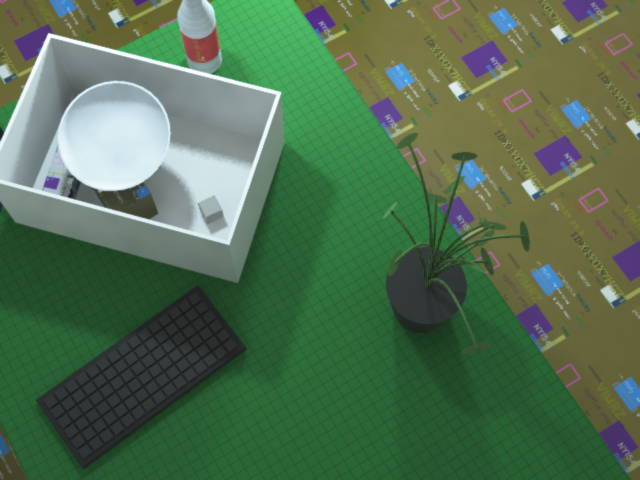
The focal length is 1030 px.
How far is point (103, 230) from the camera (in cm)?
159.4
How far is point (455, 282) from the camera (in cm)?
153.5
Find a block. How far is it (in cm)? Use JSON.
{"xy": [210, 209], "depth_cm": 166.0}
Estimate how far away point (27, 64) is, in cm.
254.2
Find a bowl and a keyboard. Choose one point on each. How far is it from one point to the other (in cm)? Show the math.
Bowl: at (114, 135), depth ≈ 163.3 cm
Keyboard: at (140, 376), depth ≈ 157.6 cm
Gap in the image plane ≈ 37.7 cm
Depth gap = 163.3 - 157.6 = 5.7 cm
Distance = √(gap in the image plane² + depth gap²) = √(37.7² + 5.7²) = 38.1 cm
